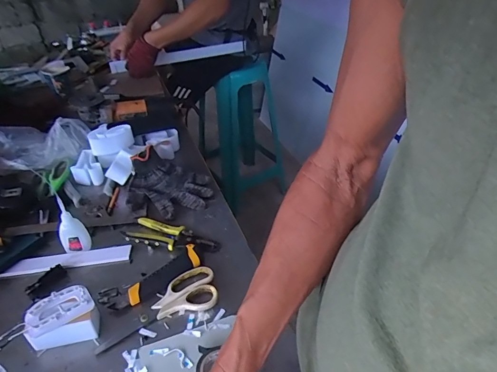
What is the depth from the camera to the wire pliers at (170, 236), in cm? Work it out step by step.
Edge pixels: (122, 230), (215, 251)
Physical size across the view: about 16.8 cm
Size in the image = sqrt((215 - 122)^2 + (251 - 230)^2) = 95 px
Focal length: about 370 px
Depth = focal length * physical size / size in the image = 370 * 16.8 / 95 = 65.4 cm
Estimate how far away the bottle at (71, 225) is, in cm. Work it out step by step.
Edge pixels: (55, 193), (84, 251)
Physical size across the view: about 10.8 cm
Size in the image = sqrt((84 - 55)^2 + (251 - 193)^2) = 65 px
Depth = focal length * physical size / size in the image = 370 * 10.8 / 65 = 61.5 cm
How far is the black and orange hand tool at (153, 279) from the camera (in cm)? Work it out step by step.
Edge pixels: (105, 307), (199, 256)
Physical size across the view: about 16.8 cm
Size in the image = sqrt((199 - 105)^2 + (307 - 256)^2) = 107 px
Depth = focal length * physical size / size in the image = 370 * 16.8 / 107 = 58.1 cm
